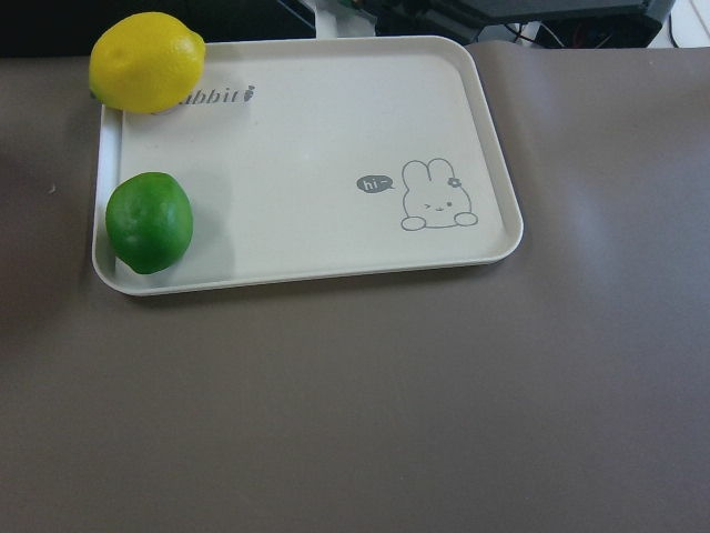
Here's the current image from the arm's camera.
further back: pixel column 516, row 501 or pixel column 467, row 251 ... Pixel column 467, row 251.
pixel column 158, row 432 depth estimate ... 0.31 meters.
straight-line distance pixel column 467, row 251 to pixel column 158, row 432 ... 0.24 meters.
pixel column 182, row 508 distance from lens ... 0.30 meters.
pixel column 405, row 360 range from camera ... 0.34 meters.
